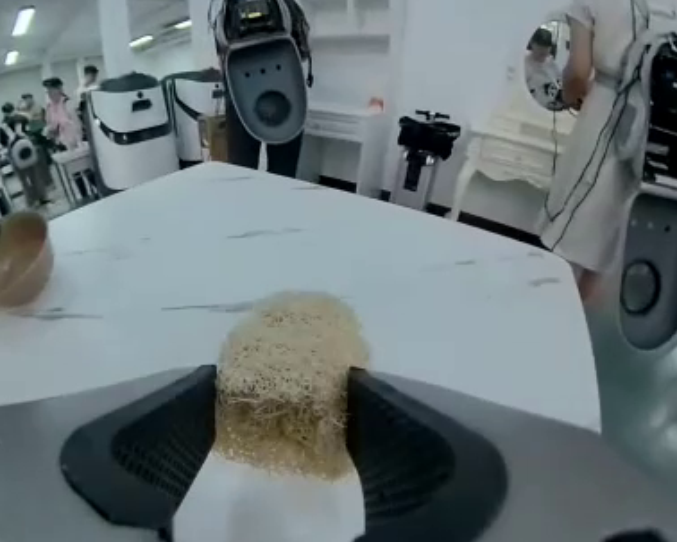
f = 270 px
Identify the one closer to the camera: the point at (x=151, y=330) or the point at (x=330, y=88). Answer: the point at (x=151, y=330)
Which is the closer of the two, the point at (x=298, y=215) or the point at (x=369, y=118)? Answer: the point at (x=298, y=215)
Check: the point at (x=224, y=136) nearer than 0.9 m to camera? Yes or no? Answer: no
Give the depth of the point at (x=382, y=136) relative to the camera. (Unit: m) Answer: 1.77 m
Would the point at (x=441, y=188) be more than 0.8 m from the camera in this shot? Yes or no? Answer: yes
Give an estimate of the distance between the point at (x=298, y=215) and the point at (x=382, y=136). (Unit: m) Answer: 1.69 m
